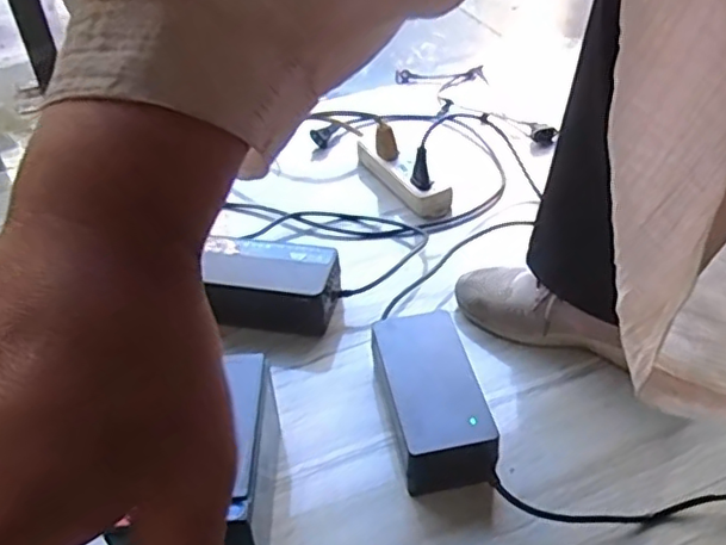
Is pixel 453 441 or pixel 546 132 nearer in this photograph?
pixel 453 441

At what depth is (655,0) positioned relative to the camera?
0.708 feet

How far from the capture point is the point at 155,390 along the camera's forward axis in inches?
6.69

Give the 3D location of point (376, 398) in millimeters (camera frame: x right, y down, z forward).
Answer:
(13, 120, 669)

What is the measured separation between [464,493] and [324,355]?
0.21 m

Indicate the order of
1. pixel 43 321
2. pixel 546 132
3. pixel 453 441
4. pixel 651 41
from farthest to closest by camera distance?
pixel 546 132 → pixel 453 441 → pixel 651 41 → pixel 43 321

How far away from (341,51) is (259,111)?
0.04 meters

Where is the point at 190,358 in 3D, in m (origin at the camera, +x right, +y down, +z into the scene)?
(-0.043, 0.021, 0.177)

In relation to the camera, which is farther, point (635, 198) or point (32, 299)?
point (635, 198)

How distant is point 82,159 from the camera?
18.2 centimetres

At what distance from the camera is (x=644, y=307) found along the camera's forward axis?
320mm

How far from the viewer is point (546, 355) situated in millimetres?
697

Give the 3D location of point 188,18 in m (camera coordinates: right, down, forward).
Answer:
(-0.048, -0.070, 0.192)

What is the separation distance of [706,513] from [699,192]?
39.7cm

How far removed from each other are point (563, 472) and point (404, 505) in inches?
5.44

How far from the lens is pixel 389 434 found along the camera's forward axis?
0.64m

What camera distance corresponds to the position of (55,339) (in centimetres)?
16.5

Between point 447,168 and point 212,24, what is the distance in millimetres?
859

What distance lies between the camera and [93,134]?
0.606 feet

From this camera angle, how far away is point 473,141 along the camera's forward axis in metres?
1.03

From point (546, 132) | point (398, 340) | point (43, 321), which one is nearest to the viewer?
point (43, 321)

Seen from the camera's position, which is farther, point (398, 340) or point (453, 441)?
point (398, 340)
